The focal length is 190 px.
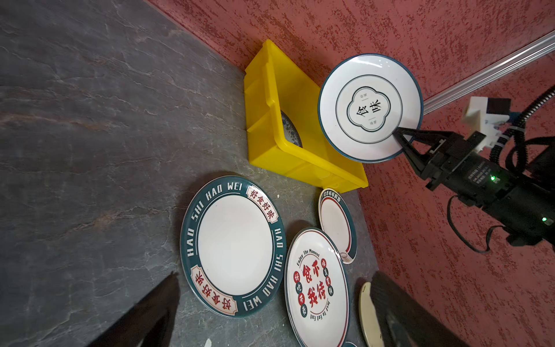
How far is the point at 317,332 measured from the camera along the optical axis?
0.338 m

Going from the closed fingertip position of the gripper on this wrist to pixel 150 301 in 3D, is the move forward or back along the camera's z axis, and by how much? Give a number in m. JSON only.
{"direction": "back", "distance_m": 0.020}

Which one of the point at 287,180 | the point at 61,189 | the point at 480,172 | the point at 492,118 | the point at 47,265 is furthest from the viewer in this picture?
the point at 287,180

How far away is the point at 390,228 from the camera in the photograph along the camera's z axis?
71.2cm

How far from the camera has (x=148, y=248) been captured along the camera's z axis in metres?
0.214

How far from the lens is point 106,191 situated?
20.6 cm

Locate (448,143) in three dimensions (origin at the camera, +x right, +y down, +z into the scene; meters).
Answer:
(0.249, -0.038, 0.279)

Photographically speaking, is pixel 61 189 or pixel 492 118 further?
pixel 492 118

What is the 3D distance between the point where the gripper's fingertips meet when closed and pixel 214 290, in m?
0.182

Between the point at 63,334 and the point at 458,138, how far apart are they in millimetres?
474

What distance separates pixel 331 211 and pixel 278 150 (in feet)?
0.931

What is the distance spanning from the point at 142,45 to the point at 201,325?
1.236 feet

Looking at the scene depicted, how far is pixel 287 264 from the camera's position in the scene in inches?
12.61

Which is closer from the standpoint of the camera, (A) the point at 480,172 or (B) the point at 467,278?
(A) the point at 480,172

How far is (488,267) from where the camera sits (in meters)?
0.529

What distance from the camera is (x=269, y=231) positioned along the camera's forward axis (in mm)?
342

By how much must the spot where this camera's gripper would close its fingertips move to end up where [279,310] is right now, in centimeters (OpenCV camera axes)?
(0.7, 15.6, 21.4)

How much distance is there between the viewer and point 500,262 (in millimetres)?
516

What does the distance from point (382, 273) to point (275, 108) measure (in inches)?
11.07

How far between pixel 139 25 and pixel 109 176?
24.7 cm

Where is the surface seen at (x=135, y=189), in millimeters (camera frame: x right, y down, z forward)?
(-162, 19, 226)

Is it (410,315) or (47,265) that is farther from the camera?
(47,265)

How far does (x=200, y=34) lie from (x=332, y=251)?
1.747 feet

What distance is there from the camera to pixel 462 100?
0.644 metres

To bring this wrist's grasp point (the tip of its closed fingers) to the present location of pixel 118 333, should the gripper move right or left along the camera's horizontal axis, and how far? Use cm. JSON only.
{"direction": "left", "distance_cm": 5.1}

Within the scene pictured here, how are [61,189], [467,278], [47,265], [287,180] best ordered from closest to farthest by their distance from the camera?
1. [47,265]
2. [61,189]
3. [287,180]
4. [467,278]

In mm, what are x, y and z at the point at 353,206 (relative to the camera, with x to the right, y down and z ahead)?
(268, 112, 669)
